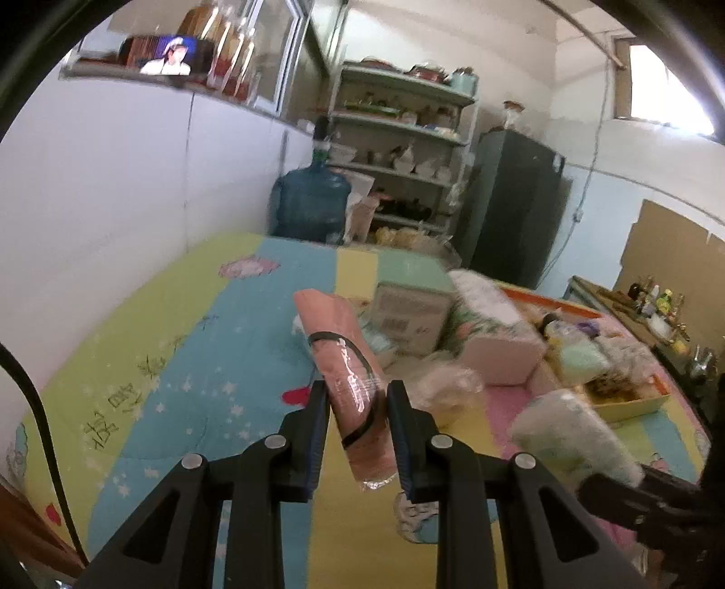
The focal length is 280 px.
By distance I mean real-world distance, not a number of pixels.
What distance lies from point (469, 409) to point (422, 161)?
2173 millimetres

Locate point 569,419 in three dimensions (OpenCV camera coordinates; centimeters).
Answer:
(8.8, 4.3, 8.6)

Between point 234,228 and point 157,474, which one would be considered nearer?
point 157,474

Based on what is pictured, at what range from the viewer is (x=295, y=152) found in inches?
39.76

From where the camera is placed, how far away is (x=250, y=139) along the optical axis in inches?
21.22

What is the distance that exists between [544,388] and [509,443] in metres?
0.068

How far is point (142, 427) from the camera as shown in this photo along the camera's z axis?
0.434 ft

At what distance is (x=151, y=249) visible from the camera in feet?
0.962

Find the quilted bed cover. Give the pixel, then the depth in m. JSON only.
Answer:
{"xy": [181, 344], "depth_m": 0.207}

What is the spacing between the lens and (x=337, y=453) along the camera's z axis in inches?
6.18

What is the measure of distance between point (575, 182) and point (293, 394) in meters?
2.441

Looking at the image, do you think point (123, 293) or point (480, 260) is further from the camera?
point (480, 260)

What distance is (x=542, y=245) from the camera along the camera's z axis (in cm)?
182.7

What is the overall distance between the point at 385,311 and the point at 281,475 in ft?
0.572

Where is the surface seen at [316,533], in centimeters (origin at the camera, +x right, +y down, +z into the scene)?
(-2.3, 11.2, 11.1)

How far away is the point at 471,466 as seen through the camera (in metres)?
0.065

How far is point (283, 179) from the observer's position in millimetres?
870

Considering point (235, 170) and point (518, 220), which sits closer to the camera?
point (235, 170)
